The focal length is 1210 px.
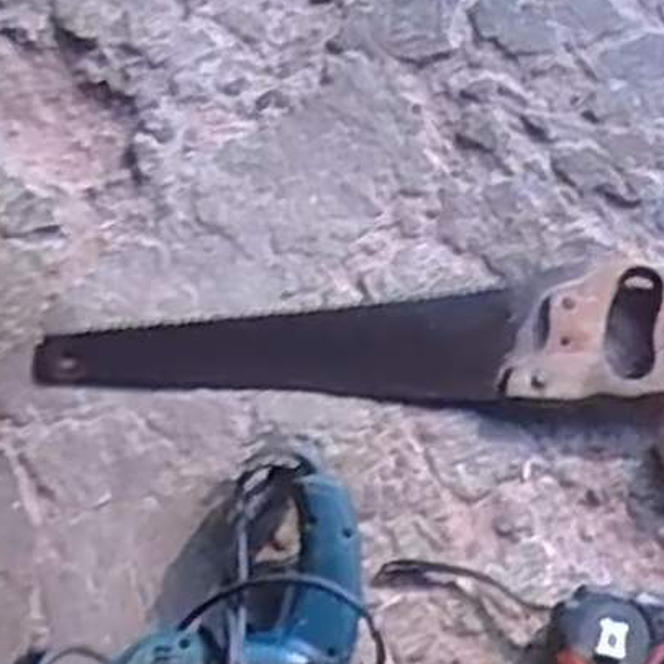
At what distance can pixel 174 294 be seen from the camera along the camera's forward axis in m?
0.97

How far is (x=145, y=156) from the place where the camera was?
102.5cm

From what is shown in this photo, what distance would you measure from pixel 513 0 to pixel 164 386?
18.64 inches

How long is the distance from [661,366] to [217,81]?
452 mm

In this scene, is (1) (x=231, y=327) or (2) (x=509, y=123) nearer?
(1) (x=231, y=327)

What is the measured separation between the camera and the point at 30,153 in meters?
1.05

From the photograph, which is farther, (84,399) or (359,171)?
(359,171)

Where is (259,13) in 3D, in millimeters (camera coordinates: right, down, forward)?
(-64, -285, 1088)

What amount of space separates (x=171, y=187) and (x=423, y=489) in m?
0.33

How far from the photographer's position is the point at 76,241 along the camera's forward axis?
0.99m

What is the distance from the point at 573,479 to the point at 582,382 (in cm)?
7.5

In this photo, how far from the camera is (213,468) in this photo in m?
0.91

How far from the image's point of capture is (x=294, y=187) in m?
1.02

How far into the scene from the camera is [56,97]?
1062 mm

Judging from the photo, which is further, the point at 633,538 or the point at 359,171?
the point at 359,171

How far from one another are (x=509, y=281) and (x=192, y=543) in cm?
32.5

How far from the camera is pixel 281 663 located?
2.630 feet

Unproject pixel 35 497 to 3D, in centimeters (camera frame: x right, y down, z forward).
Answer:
(-21.9, 12.3, 90.2)

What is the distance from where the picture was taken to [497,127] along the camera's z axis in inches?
40.90

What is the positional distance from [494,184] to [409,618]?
1.231 feet

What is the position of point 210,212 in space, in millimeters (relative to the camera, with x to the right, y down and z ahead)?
(-100, -99, 1002)
